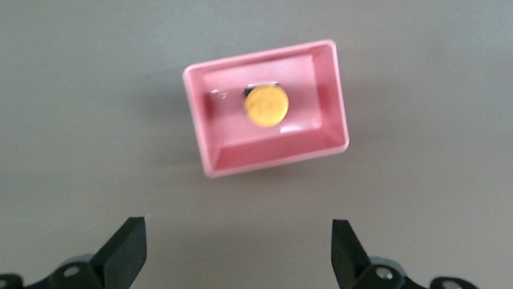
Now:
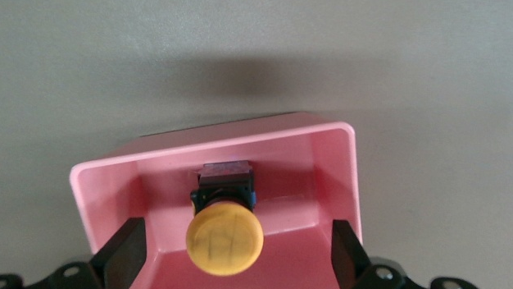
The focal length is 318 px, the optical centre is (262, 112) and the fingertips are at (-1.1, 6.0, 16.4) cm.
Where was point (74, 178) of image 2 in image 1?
[186, 75]
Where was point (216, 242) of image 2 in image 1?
[263, 104]
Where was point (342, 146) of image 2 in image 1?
[329, 58]
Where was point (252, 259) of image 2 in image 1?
[282, 115]
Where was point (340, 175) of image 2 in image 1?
[330, 81]
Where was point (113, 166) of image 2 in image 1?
[204, 69]
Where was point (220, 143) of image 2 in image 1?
[258, 53]
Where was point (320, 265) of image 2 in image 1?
[322, 139]
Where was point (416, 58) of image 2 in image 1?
[378, 14]
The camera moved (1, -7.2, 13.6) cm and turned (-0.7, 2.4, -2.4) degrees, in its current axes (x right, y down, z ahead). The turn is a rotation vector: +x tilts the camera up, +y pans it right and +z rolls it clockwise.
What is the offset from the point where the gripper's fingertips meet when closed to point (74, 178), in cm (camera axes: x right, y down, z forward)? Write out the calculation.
Match in image 1: (186, 75)
Lens distortion: small
With the camera's turn undone = (186, 75) rotated by (0.7, -2.4, 2.4) degrees = (173, 67)
Shift in y = 67 - 178 = -111 px
Pixels from centre = 67 - 112 = -45 px
Depth = (focal length * move down - pixels from centre * move ahead) / shift = (318 * (-7.2) - (-45) * 13.6) / (-111) = (-2289.6 - (-612)) / (-111) = -1677.6 / (-111) = 15.1 cm
Right of the camera = (x - centre x) * depth / focal length = (74 - 262) * 15.1 / 318 = -8.9 cm
Down from the camera = (y - centre y) * depth / focal length = (178 - 112) * 15.1 / 318 = 3.1 cm
Offset = (right, down, depth) - fingertips = (-8.9, 3.1, 15.1) - (-1.1, 6.0, 16.4) = (-7.8, -2.9, -1.3) cm
Between the fingers? no
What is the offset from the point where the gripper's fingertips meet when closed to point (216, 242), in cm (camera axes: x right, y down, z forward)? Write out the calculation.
Match in image 1: (263, 104)
Lens distortion: small
With the camera's turn undone = (263, 104) rotated by (0.7, -2.4, 2.4) degrees = (250, 100)
Shift in y = 100 - 242 = -142 px
Pixels from centre = 100 - 112 = -12 px
Depth = (focal length * move down - pixels from centre * move ahead) / shift = (318 * (-7.2) - (-12) * 13.6) / (-142) = (-2289.6 - (-163.2)) / (-142) = -2126.4 / (-142) = 15.0 cm
Right of the camera = (x - centre x) * depth / focal length = (216 - 262) * 15.0 / 318 = -2.2 cm
Down from the camera = (y - centre y) * depth / focal length = (242 - 112) * 15.0 / 318 = 6.1 cm
Offset = (right, down, depth) - fingertips = (-2.2, 6.1, 15.0) - (-1.1, 6.0, 16.4) = (-1.1, 0.1, -1.4) cm
Between the fingers? yes
